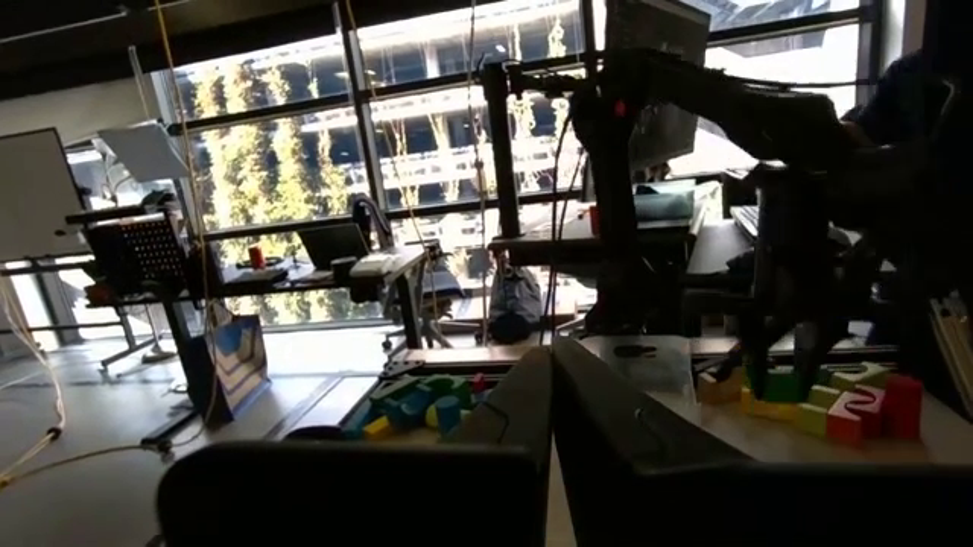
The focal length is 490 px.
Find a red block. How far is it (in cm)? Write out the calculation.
Pixel: (903, 388)
Edges: (899, 438), (904, 376)
Apparent size = sqrt((904 - 899)**2 + (438 - 376)**2) = 62 px
Real size ~ 6.6 cm
Distance = focal length * real size / apparent size = 490 * 6.6 / 62 = 52.2 cm
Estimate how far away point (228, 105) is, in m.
3.44
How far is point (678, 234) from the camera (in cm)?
96.3
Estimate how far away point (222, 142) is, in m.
3.50
